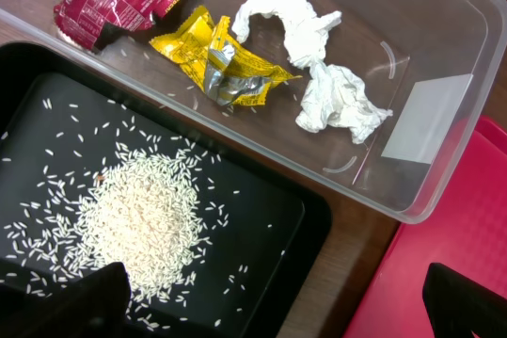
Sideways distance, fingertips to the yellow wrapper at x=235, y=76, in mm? 34 to the left
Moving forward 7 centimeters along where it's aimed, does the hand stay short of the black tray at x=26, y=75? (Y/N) Y
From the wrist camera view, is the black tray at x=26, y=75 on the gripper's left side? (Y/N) Y
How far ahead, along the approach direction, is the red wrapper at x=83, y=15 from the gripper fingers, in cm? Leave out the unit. 17.0
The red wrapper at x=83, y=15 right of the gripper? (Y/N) N
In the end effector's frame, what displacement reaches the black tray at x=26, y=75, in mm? 184 to the left; 37 up; 157 forward
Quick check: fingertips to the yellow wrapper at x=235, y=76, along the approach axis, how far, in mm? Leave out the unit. 179
